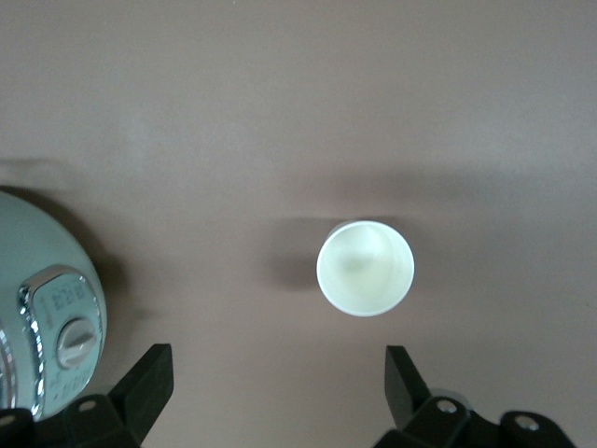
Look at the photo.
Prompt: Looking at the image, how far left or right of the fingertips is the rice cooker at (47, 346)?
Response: 183mm to the left.

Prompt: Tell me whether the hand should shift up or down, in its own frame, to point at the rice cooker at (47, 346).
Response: Down.

